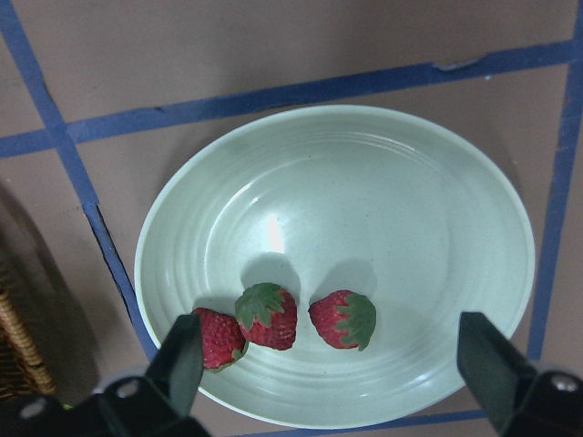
Q1. Where does the plate at [316, 200] sit relative to the end effector, in its frame, along all three axes? Round it. Answer in a sentence.
A1. I'd say 0 inches left, 1 inch up and 2 inches forward.

